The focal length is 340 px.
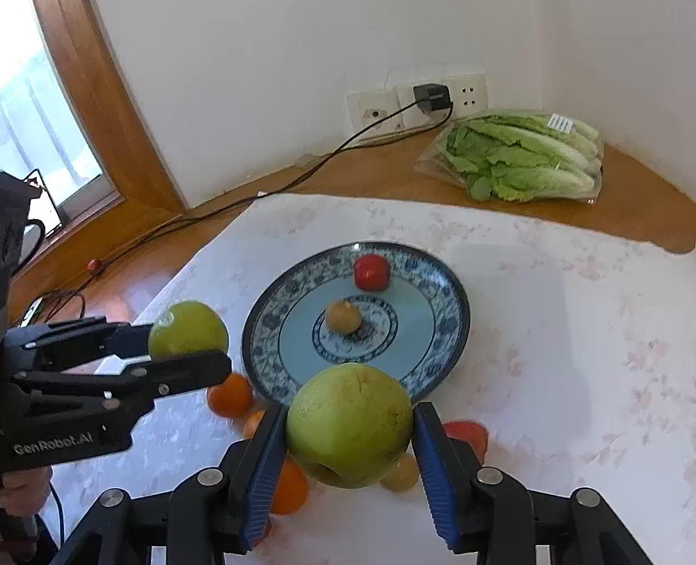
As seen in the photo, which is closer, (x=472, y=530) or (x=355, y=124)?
(x=472, y=530)

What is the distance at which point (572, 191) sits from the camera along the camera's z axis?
30.9 centimetres

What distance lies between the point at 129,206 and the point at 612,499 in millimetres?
726

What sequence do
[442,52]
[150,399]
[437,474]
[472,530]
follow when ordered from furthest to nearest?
[442,52], [150,399], [437,474], [472,530]

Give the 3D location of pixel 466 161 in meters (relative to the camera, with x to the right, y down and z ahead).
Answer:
(0.139, -0.147, 0.375)

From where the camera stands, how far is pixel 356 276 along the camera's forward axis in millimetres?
277

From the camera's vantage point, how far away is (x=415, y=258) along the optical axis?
29.0cm

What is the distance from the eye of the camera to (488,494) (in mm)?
63

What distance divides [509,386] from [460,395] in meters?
0.034

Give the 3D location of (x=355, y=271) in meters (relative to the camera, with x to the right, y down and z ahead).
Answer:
(0.006, -0.009, 0.277)

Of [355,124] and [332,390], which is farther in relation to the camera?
[355,124]

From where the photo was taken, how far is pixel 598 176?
304 mm

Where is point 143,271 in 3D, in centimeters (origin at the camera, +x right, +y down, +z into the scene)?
(-31.0, -2.6, 45.4)

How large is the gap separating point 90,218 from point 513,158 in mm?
698

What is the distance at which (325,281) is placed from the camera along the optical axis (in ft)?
1.012

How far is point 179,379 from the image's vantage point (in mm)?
135

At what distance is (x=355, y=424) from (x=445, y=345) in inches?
5.69

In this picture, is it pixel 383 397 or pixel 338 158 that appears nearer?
pixel 383 397

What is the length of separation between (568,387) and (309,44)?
577mm

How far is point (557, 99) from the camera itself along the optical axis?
0.525 m

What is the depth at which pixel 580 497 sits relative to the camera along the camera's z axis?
2.22 inches

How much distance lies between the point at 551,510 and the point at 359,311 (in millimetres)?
223

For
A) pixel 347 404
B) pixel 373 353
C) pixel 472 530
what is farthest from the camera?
pixel 373 353
